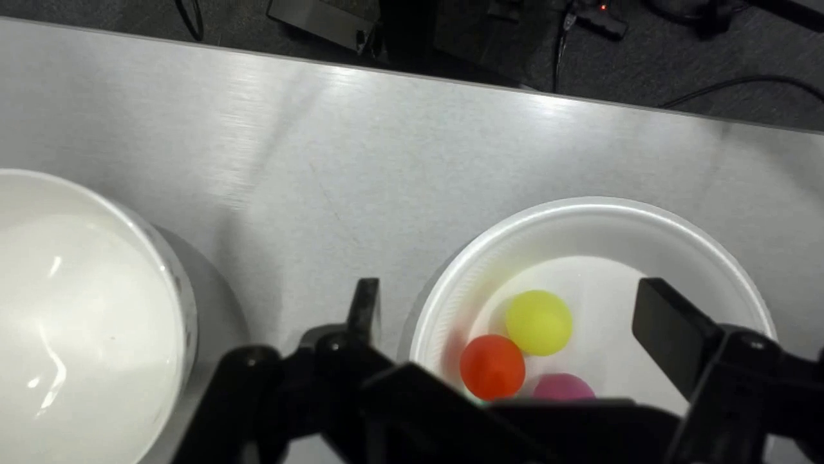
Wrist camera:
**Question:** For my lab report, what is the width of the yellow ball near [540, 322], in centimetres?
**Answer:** I'd put it at 3.9 centimetres.

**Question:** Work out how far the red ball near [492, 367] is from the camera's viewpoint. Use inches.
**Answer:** I'd estimate 10.6 inches.

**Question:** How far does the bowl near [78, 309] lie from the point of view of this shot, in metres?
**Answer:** Estimated at 0.301 metres.

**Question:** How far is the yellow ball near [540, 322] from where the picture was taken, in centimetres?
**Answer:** It's 27.6 centimetres away.

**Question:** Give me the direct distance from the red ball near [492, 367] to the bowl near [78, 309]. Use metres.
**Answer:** Best guess: 0.262 metres.

